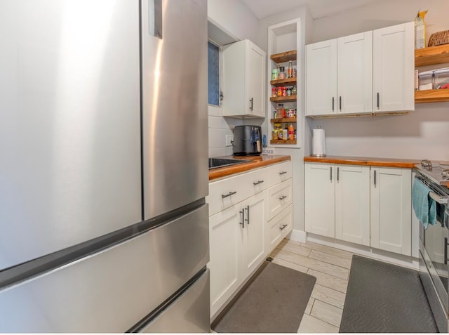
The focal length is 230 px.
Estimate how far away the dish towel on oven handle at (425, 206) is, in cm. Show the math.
Endpoints: (414, 177), (432, 225)
Physical span ~ 32.4 cm
Span in pixels = sqrt((432 - 414)**2 + (225 - 177)**2) = 51 px
Depth = focal length * physical span / span in pixels = 230 * 32.4 / 51 = 146.1 cm
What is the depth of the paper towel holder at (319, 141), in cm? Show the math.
Endpoints: (318, 125), (318, 156)
Physical span ~ 33.8 cm
Span in pixels = 156 - 125 = 31 px
Depth = focal length * physical span / span in pixels = 230 * 33.8 / 31 = 250.8 cm
